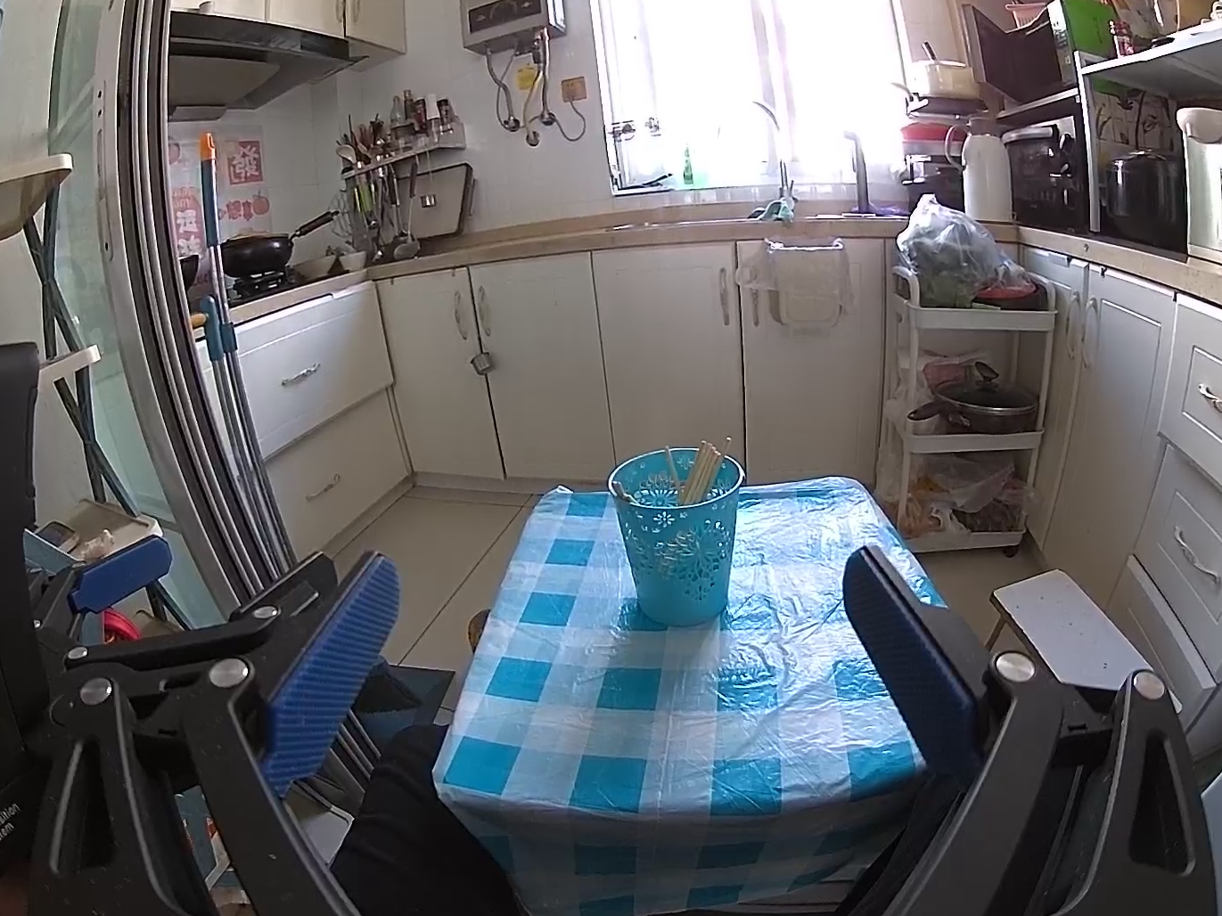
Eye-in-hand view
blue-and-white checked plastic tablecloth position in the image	(676, 707)
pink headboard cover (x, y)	not in view
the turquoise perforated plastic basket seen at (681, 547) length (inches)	8
